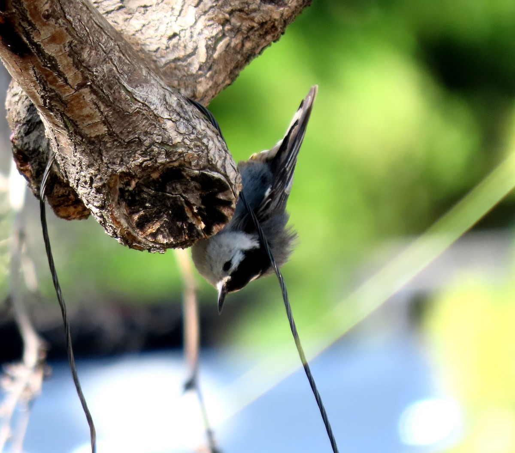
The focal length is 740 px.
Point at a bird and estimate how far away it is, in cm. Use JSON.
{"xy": [268, 208], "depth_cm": 36.9}
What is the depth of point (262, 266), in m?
0.375
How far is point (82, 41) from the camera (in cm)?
26.0
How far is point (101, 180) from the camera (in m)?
0.286
